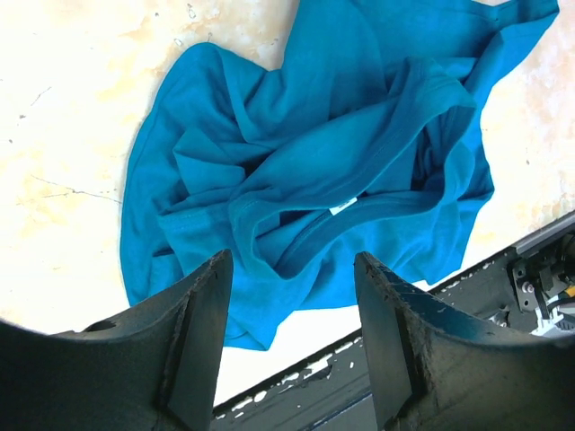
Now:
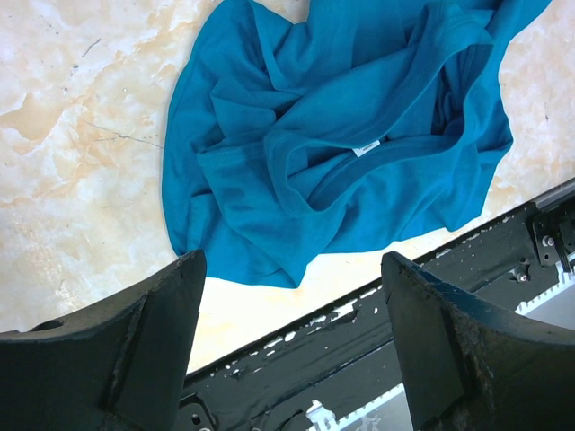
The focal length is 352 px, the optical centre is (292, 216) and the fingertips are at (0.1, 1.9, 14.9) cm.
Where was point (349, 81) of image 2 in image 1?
[326, 134]
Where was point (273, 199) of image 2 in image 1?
[240, 264]
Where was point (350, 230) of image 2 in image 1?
[325, 286]
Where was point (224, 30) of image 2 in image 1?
[191, 77]
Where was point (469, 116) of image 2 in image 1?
[450, 176]
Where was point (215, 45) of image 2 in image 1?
[180, 93]
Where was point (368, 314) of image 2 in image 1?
[344, 369]
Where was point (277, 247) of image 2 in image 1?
[244, 312]
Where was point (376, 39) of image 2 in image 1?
[356, 84]
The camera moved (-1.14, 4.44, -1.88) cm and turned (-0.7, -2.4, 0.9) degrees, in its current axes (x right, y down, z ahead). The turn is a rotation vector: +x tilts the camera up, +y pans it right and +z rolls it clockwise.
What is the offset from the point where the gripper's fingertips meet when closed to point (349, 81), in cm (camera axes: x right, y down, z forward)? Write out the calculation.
In image 1: (326, 134)
Lens distortion: small
Without the rotation = (326, 134) rotated by (0.7, 2.4, -0.9) degrees = (340, 128)
Shift in y = 128 - 81 = 47 px
Pixels from centre = 128 - 216 = -88 px
Depth = (focal length · move down - pixels from centre · move ahead) / shift = (352 · 4.44 - (-88) · (-1.88)) / 47 = (1562.88 - 165.44) / 47 = 1397.44 / 47 = 29.7 cm
Right of the camera = (x - centre x) · depth / focal length = (349 - 292) · 29.7 / 352 = 4.8 cm
Down from the camera = (y - centre y) · depth / focal length = (81 - 216) · 29.7 / 352 = -11.4 cm
Offset = (right, down, depth) - fingertips = (4.8, -11.4, 29.7) - (0.1, 1.9, 14.9) = (4.7, -13.3, 14.8) cm
Is that point where the fingertips would close? no
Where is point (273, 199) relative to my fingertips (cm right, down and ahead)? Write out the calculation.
In image 1: (240, 264)
Lens distortion: small
Without the rotation = (240, 264) rotated by (0.7, 2.4, -0.9) degrees = (256, 260)
Shift in y = 260 - 199 = 61 px
Pixels from centre = 260 - 216 = 44 px
Depth = (focal length · move down - pixels from centre · move ahead) / shift = (352 · 4.44 - 44 · (-1.88)) / 61 = (1562.88 - (-82.72)) / 61 = 1645.6 / 61 = 27.0 cm
Right of the camera = (x - centre x) · depth / focal length = (273 - 292) · 27.0 / 352 = -1.5 cm
Down from the camera = (y - centre y) · depth / focal length = (199 - 216) · 27.0 / 352 = -1.3 cm
Offset = (right, down, depth) - fingertips = (-1.5, -1.3, 27.0) - (0.1, 1.9, 14.9) = (-1.6, -3.2, 12.1) cm
Is that point where the fingertips would close? no
